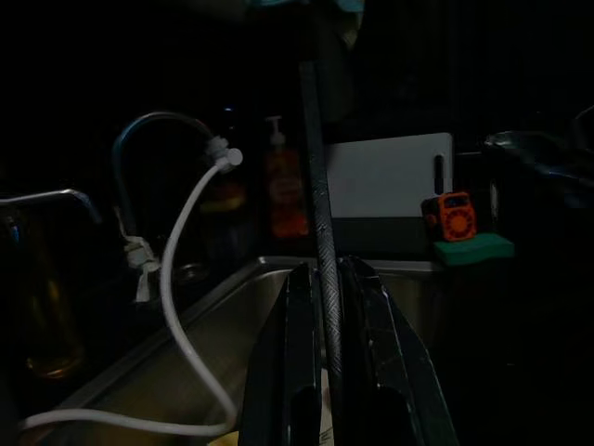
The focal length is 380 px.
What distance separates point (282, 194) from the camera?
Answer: I'd say 81.3 cm.
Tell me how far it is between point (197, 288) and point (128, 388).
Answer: roughly 21.5 cm
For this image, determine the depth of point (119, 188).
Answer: I'd estimate 52.4 cm.
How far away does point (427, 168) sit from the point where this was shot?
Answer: 85.4 cm from the camera.
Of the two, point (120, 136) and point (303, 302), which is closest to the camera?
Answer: The nearer one is point (303, 302).
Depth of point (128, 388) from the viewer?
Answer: Depth: 47.0 cm.
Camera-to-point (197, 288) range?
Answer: 66.1 cm from the camera.
